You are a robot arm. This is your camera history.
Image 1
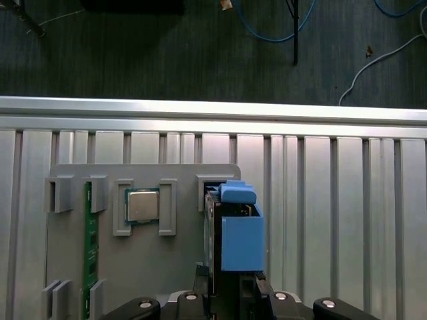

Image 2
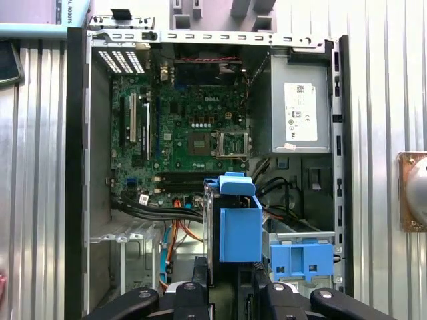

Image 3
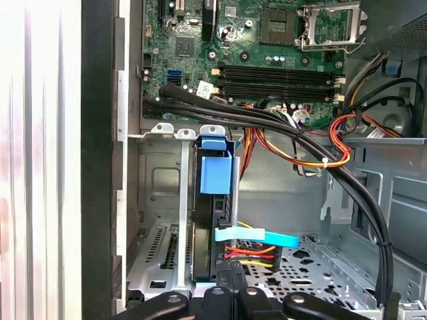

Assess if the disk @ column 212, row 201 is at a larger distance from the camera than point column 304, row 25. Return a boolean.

false

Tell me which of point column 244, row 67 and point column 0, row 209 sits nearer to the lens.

point column 0, row 209

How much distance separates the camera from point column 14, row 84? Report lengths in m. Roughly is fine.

0.16 meters

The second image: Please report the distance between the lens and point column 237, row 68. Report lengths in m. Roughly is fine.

0.37 meters

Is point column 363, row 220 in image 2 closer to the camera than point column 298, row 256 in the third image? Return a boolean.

false

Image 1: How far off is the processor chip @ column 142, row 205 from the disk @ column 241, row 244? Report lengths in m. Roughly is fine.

0.17 meters

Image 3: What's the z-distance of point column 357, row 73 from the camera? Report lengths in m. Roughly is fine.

0.34 meters

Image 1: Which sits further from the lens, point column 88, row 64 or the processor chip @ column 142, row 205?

point column 88, row 64

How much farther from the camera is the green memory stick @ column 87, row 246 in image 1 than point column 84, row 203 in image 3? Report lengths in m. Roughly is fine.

0.09 meters

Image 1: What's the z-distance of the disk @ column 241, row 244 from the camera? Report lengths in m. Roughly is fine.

0.12 meters

